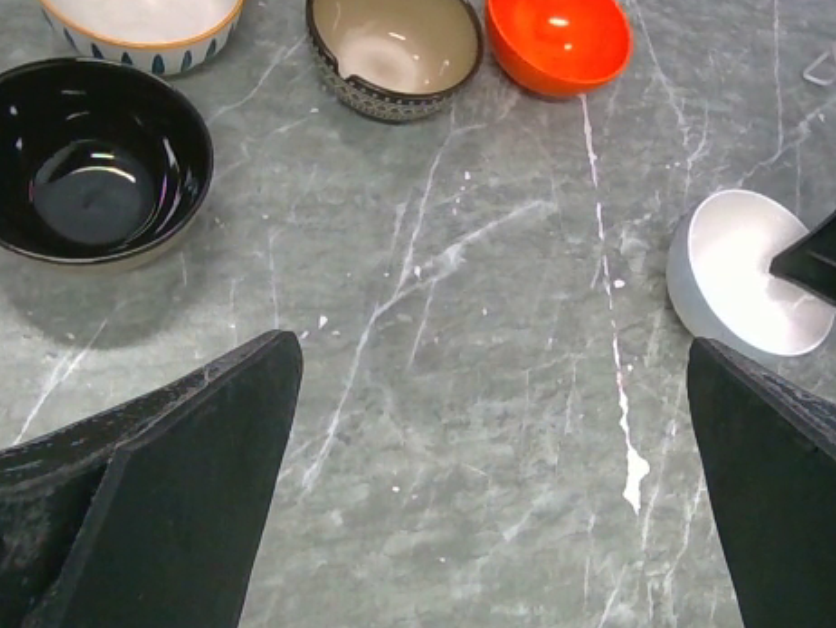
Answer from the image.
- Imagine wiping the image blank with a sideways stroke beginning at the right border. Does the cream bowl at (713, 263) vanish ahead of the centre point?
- yes
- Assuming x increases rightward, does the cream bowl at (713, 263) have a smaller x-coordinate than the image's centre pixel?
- no
